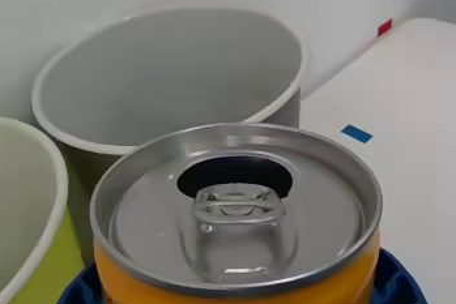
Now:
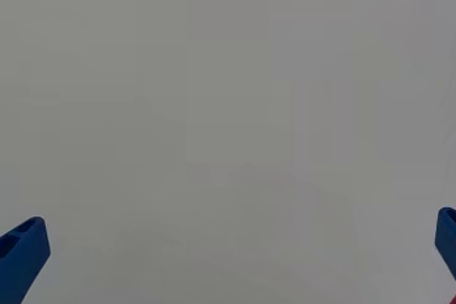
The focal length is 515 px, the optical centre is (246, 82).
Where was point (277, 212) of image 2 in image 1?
out of view
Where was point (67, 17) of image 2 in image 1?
out of view
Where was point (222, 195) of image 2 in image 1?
out of view
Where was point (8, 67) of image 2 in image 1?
out of view
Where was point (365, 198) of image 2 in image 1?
out of view
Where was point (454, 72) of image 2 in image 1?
out of view
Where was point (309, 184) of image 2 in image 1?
out of view
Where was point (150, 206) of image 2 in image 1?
out of view
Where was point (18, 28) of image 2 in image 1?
out of view
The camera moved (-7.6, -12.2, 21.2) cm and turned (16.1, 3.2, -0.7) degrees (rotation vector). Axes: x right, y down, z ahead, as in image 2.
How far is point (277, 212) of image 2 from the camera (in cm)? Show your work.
In image 1: out of view, so can't triangulate
Estimated depth ≈ 31.3 cm
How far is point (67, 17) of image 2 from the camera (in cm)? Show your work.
In image 1: out of view, so can't triangulate
Estimated depth ≈ 19.6 cm
